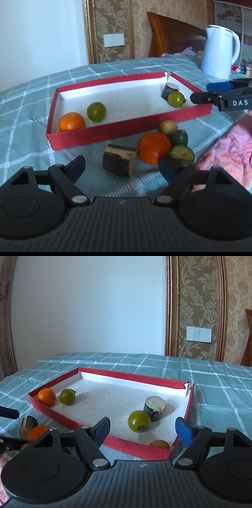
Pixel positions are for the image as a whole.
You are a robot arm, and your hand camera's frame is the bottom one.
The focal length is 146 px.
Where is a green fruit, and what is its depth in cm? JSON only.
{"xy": [139, 420], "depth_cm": 20.3}
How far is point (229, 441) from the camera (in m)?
0.07
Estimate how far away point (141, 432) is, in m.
0.22
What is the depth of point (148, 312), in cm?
81.7
